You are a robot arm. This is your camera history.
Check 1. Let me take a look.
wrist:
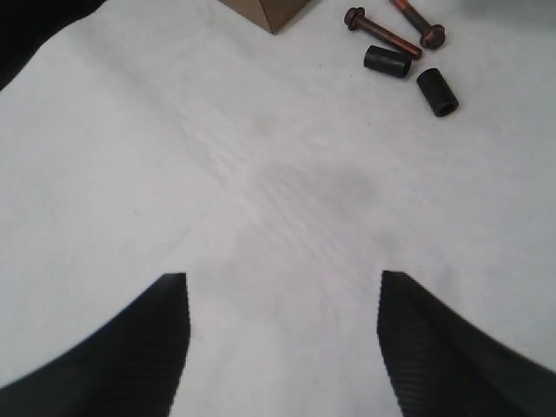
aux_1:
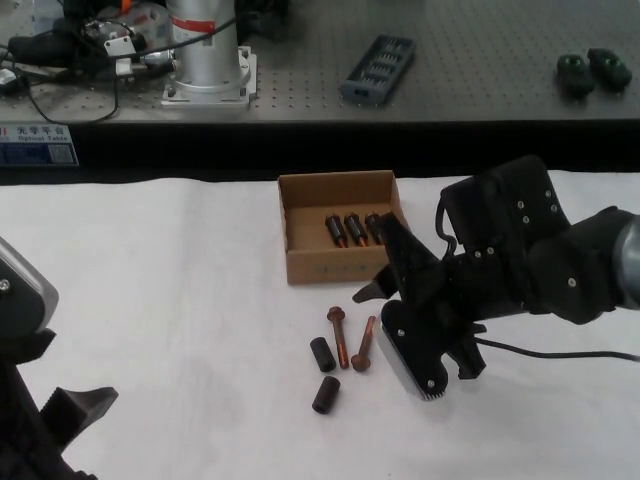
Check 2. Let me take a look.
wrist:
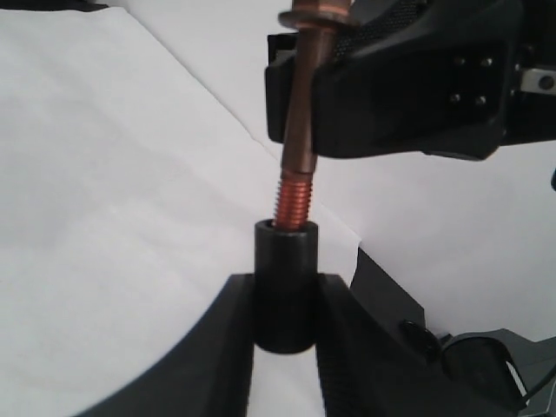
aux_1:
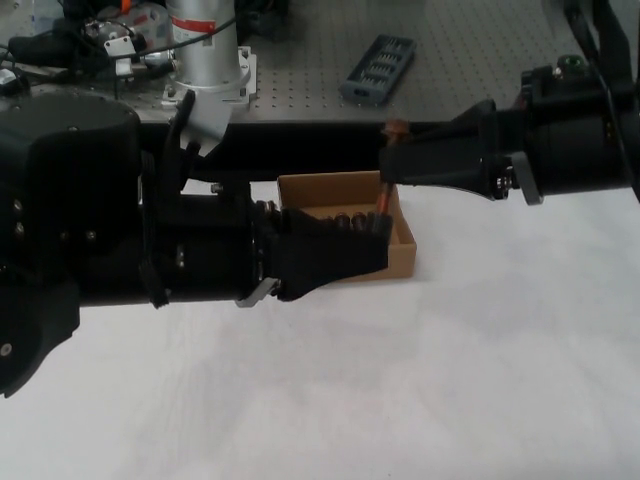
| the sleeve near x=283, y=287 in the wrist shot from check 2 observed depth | 10.7 cm. |
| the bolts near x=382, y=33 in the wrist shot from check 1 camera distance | 34.8 cm. |
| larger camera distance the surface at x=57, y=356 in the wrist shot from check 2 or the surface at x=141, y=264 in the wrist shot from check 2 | The surface at x=141, y=264 in the wrist shot from check 2. |
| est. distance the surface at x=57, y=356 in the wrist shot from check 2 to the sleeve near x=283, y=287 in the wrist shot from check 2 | 26.8 cm. |
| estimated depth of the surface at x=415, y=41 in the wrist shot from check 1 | 35.1 cm. |
